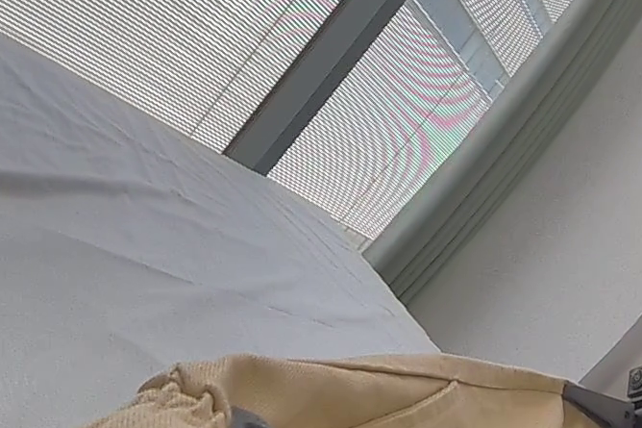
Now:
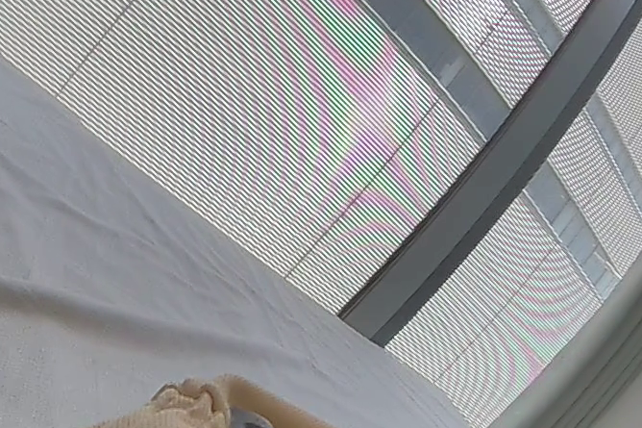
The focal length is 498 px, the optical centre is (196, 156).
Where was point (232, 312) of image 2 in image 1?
[100, 156]
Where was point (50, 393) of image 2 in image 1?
out of view
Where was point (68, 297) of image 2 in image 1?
out of view
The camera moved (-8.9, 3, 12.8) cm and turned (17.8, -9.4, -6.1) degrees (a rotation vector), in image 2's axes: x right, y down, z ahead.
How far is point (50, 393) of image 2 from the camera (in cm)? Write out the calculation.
In image 1: out of view, so can't triangulate
Depth ~ 29.3 cm
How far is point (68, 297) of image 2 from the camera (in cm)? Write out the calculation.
In image 1: out of view, so can't triangulate
Depth ~ 39.2 cm
